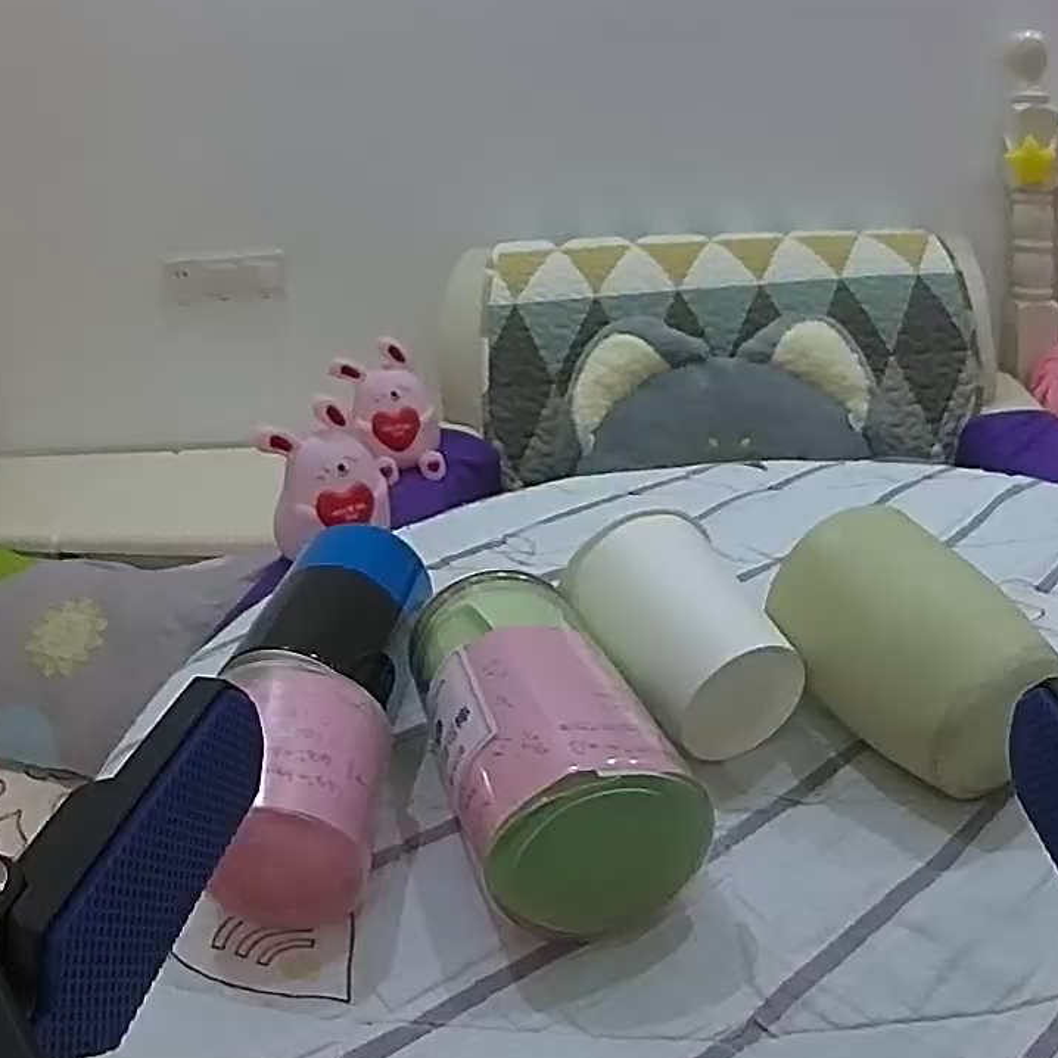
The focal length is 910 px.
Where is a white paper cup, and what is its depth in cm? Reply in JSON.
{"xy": [681, 641], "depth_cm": 31.7}
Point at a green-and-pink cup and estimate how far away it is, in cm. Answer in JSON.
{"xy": [556, 766], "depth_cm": 22.7}
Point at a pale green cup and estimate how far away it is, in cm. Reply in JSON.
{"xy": [909, 649], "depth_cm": 28.7}
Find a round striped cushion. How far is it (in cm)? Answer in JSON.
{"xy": [652, 1002], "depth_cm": 21.0}
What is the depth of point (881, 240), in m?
1.259
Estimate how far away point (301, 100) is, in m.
1.321
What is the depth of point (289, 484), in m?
0.801
